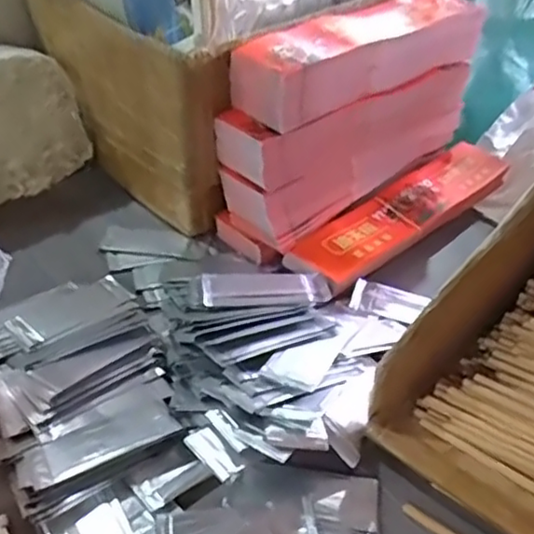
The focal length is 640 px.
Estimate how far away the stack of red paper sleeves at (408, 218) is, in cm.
77.2
